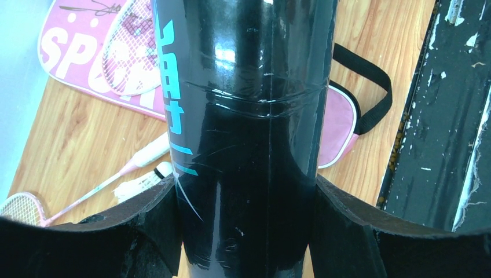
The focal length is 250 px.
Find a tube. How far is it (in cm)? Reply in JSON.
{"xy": [244, 49], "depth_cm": 7.2}
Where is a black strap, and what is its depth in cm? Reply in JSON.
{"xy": [347, 58], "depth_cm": 30.9}
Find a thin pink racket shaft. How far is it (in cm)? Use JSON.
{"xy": [116, 176], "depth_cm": 41.0}
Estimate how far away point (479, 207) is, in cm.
23.8
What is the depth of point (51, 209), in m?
0.490
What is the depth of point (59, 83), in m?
0.546
